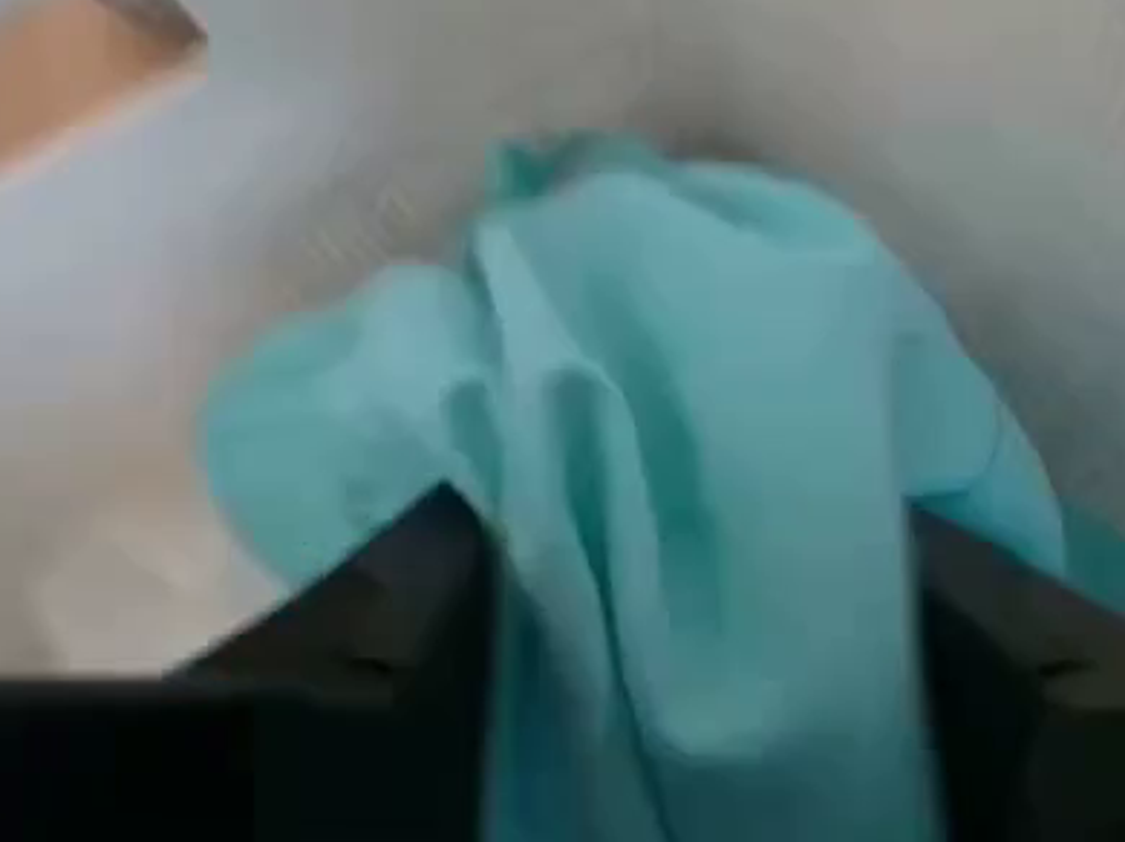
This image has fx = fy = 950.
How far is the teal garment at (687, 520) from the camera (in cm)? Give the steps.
Real span ~ 5.5 cm
Opposite edges: (496, 675), (942, 314)
Span in pixels = sqrt((942 - 496)**2 + (675 - 314)**2) = 574 px
Depth = focal length * real span / span in pixels = 950 * 5.5 / 574 = 9.1 cm
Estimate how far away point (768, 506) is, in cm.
8.1
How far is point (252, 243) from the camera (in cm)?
20.7
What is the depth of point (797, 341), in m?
0.084
